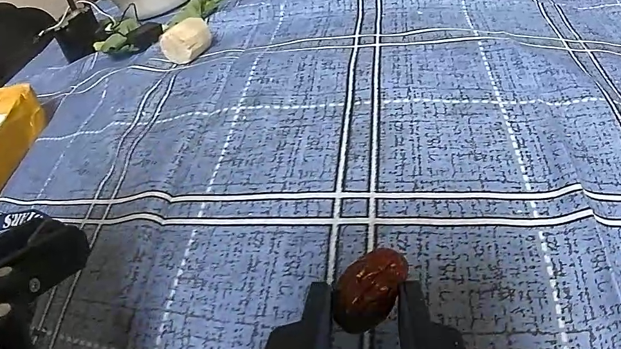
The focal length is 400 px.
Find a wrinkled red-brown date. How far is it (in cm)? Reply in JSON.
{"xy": [370, 289], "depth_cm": 10.6}
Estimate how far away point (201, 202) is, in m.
0.174
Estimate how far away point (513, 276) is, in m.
0.131
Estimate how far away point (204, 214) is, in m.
0.169
